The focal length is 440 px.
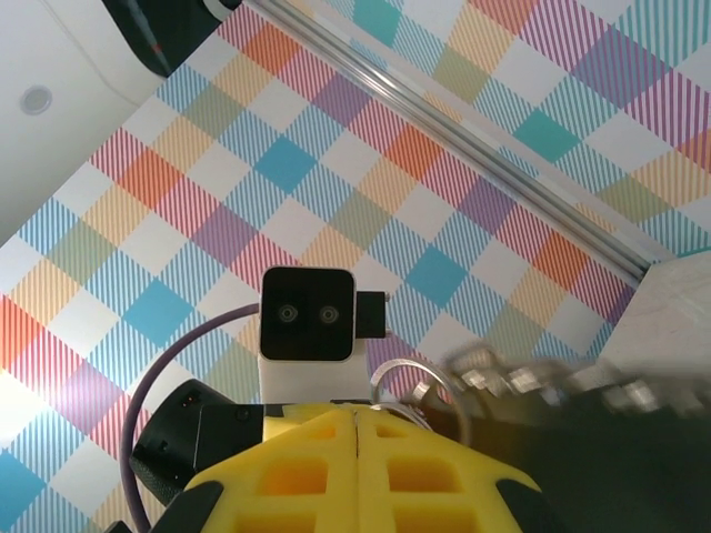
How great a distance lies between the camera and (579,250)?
83.8cm

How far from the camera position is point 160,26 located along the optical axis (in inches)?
89.15

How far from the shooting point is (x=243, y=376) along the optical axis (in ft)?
2.418

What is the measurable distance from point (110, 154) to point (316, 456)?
2.872 ft

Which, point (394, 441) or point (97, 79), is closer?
point (394, 441)

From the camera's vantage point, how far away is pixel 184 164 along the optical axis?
2.632 ft

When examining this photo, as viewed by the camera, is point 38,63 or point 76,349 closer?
point 76,349

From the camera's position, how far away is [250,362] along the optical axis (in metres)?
0.743

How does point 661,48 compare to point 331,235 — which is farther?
point 331,235

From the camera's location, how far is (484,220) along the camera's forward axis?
832 millimetres

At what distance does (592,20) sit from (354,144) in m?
0.431

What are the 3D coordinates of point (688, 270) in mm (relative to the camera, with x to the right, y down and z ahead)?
(528, 4, 675)

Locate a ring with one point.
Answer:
[413,376]

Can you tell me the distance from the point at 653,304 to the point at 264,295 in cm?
72.9

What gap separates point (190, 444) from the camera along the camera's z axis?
0.229 meters

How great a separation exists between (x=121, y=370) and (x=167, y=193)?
316 millimetres

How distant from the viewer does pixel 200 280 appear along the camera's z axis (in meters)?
0.764

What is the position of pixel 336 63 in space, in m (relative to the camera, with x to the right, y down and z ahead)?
(-0.028, -0.406, 0.865)
